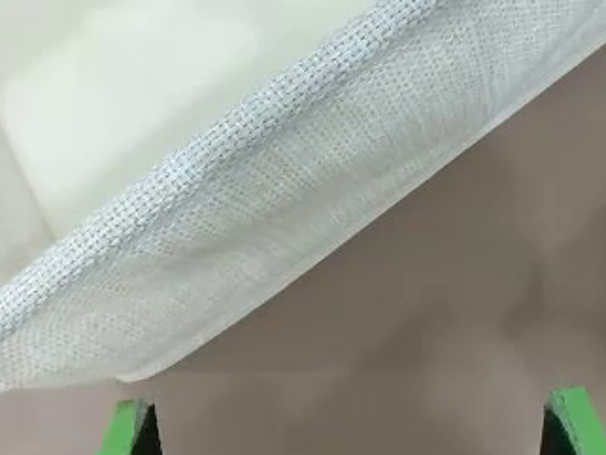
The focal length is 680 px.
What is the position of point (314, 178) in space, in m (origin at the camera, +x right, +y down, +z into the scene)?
(0.002, -0.011, 0.152)

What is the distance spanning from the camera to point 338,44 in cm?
10.9

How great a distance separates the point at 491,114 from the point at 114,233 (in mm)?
136

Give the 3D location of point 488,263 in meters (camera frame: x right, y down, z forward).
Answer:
(0.064, 0.013, 0.232)

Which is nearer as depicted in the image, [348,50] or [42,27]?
[348,50]

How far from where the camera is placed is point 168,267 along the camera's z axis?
14.8 cm

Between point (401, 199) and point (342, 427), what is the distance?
0.275ft

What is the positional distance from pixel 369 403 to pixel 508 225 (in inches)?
3.13

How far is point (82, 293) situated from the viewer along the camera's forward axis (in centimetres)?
13.0

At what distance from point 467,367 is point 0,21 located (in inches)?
9.63

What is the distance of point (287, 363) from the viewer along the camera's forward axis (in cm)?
24.2

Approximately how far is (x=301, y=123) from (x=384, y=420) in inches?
5.77

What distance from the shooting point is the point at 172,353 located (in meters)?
0.233

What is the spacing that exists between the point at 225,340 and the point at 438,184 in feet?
0.313

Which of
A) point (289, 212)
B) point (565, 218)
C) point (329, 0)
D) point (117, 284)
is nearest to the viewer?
point (117, 284)

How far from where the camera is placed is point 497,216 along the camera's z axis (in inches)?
9.19

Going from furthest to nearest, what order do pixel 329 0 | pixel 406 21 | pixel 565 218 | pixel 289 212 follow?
pixel 329 0 > pixel 565 218 > pixel 289 212 > pixel 406 21

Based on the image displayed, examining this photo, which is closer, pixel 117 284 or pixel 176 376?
pixel 117 284

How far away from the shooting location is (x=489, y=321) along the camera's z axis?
23.0cm

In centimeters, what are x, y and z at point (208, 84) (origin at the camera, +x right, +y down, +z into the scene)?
(-3.6, -5.5, 25.6)

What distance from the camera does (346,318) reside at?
0.786 feet

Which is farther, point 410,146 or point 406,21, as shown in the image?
point 410,146

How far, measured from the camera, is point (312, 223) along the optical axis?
0.613ft
